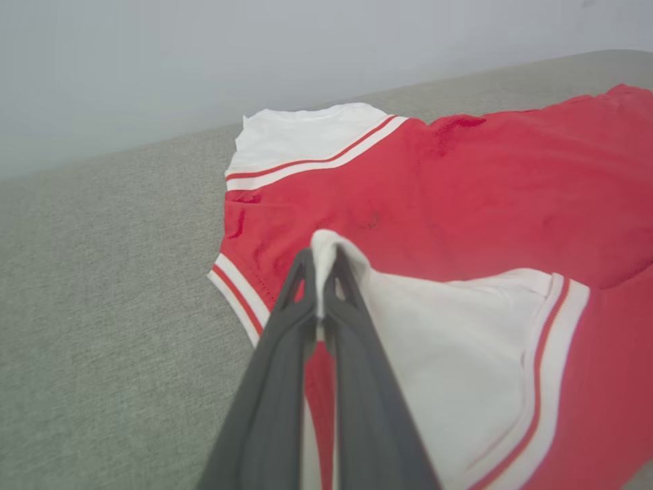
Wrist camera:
I need to know which is nearer the camera, the point at [237, 352] or the point at [37, 101].
=> the point at [237, 352]
I need to know which is nearer the camera, the point at [414, 96] or the point at [149, 352].
=> the point at [149, 352]
I need to know which is nearer the camera, the point at [35, 454] or the point at [63, 356].
=> the point at [35, 454]
How far does the camera sit from the point at [130, 389]? (Unit: meters)
=> approx. 0.160 m
I need the actual distance from the point at [35, 454] to the point at [37, 101], not the on-screen one. (Unit: meters)
=> approx. 0.397 m
